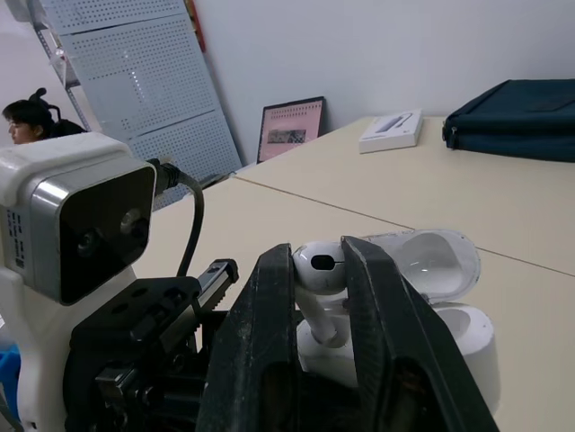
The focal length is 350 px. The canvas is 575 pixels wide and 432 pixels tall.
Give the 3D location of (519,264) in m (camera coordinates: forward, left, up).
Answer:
(0.295, -0.198, -0.040)

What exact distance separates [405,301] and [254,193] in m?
0.57

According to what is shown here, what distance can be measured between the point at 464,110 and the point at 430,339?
0.59 m

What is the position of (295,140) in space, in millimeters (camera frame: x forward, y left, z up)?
(1145, -24, 249)

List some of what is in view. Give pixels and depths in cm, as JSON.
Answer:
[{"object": "earbud", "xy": [314, 260], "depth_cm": 9.2}]

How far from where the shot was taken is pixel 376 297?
2.68 inches

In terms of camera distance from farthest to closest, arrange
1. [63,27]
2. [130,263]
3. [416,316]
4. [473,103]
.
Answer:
[63,27]
[473,103]
[130,263]
[416,316]

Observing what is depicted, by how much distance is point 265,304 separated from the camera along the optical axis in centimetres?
6.9

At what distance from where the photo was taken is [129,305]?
0.12m

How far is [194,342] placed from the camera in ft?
0.45

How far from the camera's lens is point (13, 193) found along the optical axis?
0.09 m

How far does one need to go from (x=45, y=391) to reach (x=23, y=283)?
3.6cm

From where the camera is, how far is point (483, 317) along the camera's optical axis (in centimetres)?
8.8

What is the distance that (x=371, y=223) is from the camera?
425 mm

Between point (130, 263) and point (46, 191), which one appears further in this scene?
point (130, 263)

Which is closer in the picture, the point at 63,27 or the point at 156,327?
the point at 156,327

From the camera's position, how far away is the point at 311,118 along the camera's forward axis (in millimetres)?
1074

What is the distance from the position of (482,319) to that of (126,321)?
4.21 inches
